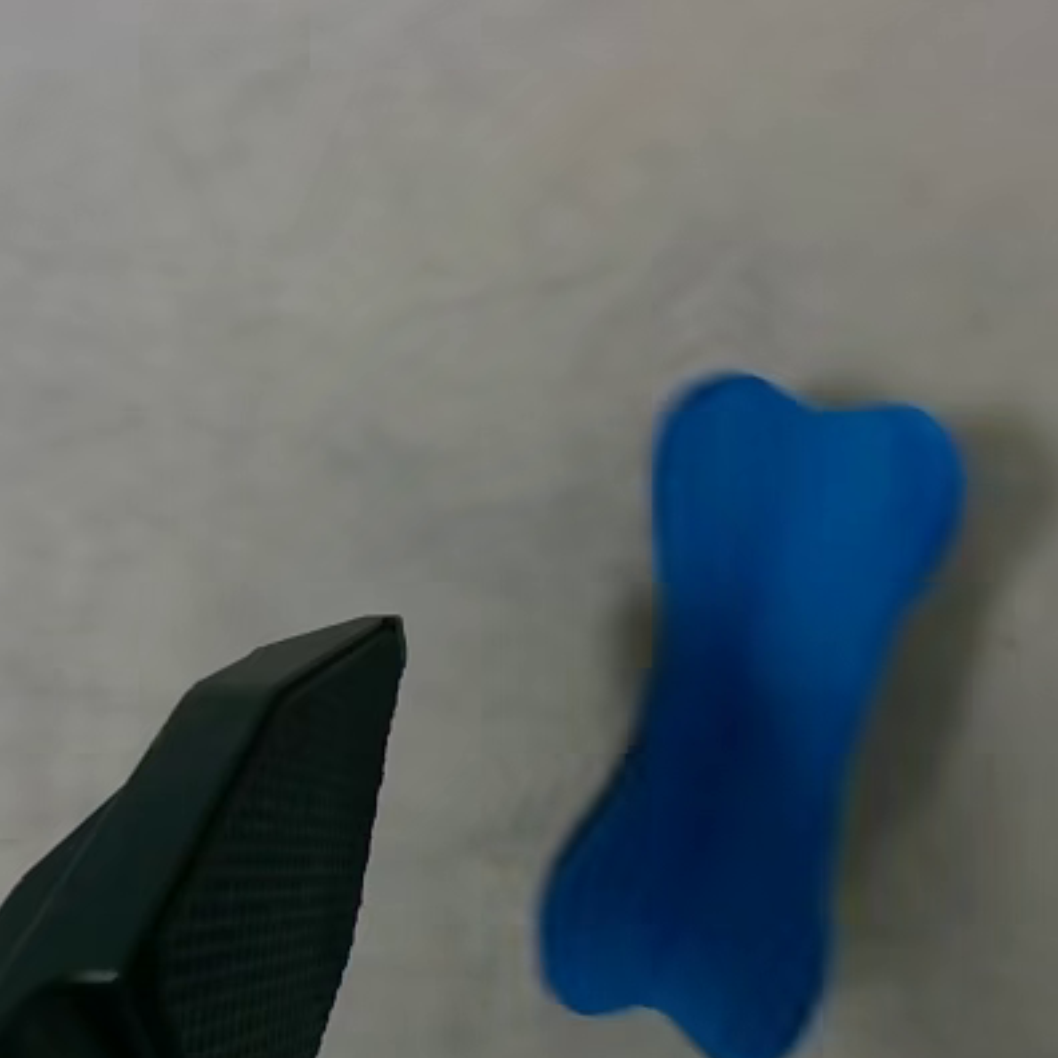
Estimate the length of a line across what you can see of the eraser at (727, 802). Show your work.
Actual size: about 6.6 cm
Endpoints: (673, 1020), (826, 408)
Size in the image = sqrt((826 - 673)^2 + (1020 - 408)^2) = 631 px
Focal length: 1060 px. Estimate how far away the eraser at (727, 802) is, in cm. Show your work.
Distance = focal length * actual size / size in the image = 1060 * 6.6 / 631 = 11.1 cm
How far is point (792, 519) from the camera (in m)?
0.113
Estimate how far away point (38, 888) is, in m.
0.062
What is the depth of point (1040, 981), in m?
0.105
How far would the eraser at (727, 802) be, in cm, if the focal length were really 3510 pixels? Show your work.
Distance = focal length * actual size / size in the image = 3510 * 6.6 / 631 = 36.7 cm
